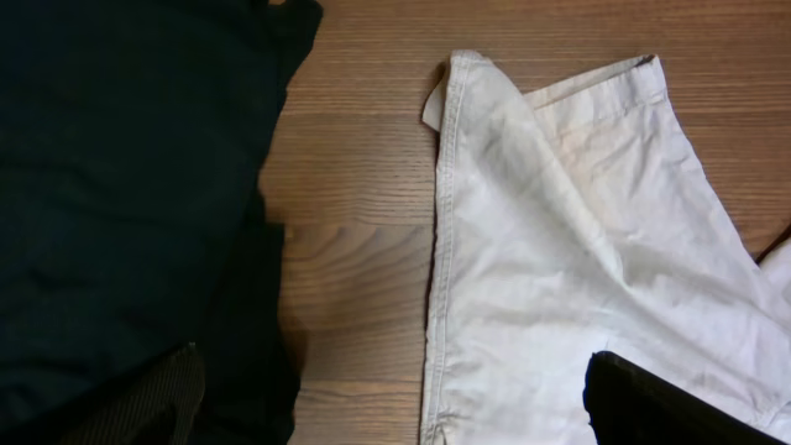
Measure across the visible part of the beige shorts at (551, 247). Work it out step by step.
Physical span ≈ 26.0 cm
Endpoints: (436, 247), (743, 247)
Span in the image = 743 - 436 = 307 px
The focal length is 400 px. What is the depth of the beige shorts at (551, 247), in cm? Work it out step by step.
Distance = focal length * physical span / span in the image = 400 * 26.0 / 307 = 33.9 cm
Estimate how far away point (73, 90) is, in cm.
28.3
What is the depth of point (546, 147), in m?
0.327
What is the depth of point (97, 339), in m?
0.274
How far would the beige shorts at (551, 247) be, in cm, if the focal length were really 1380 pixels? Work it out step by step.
Distance = focal length * physical span / span in the image = 1380 * 26.0 / 307 = 116.9 cm
